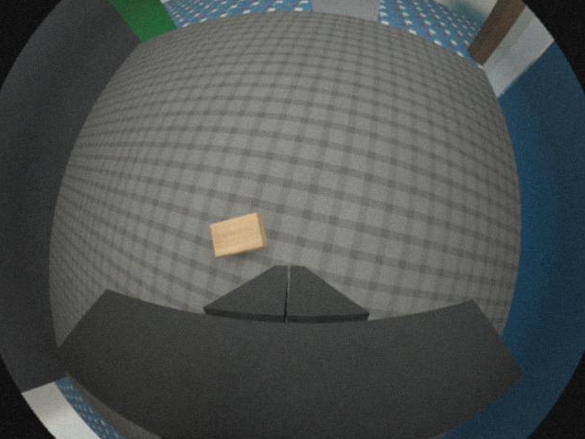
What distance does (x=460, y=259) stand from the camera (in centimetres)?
17.3

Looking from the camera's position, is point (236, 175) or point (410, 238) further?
point (236, 175)

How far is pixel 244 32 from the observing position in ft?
0.853

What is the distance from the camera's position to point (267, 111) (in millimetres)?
220

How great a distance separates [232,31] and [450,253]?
52.9 cm

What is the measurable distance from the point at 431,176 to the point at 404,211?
6.1 centimetres

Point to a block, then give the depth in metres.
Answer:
(239, 235), 0.176 metres

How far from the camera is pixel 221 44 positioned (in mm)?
258

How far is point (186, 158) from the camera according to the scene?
0.722 ft

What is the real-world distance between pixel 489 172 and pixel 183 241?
0.426 metres

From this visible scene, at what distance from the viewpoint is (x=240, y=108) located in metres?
0.224

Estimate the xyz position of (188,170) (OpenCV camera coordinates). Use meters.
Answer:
(-0.127, -0.060, 0.217)

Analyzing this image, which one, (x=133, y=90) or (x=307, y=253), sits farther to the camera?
(x=133, y=90)

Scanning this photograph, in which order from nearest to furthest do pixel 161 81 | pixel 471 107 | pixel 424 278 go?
pixel 424 278 < pixel 471 107 < pixel 161 81

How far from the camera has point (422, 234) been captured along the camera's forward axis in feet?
0.600

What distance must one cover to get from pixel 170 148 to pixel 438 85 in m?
0.423

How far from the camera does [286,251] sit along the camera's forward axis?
19.3 centimetres

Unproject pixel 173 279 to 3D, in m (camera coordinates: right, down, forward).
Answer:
(-0.140, 0.070, 0.198)
